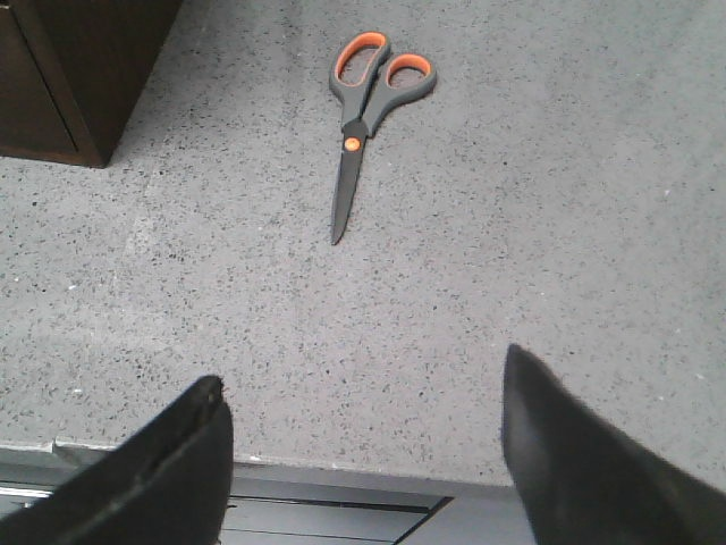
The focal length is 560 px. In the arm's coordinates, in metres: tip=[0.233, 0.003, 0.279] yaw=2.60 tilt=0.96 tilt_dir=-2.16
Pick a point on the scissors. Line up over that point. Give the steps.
Scissors: pixel (369, 99)
Going straight down, the gripper lands at: (350, 542)
Gap right in the image ≈ 0.014 m
Gap up in the image ≈ 0.290 m
Image right, in the arm's axes = (cos(yaw), sin(yaw)) = (cos(2.60), sin(2.60)) = (-0.857, 0.516)
Image up, in the arm's axes = (-sin(yaw), cos(yaw)) = (-0.516, -0.857)
Move = gap right * image right + gap up * image up = 0.014 * (-0.857, 0.516) + 0.290 * (-0.516, -0.857) = (-0.162, -0.241) m
Target = tip + move = (0.233, 0.003) + (-0.162, -0.241) = (0.071, -0.238) m
Length of the move = sqrt((-0.162)^2 + (-0.241)^2) = 0.290 m
Lined up before moving (within 0.02 m)? 0.290 >= 0.02, so no
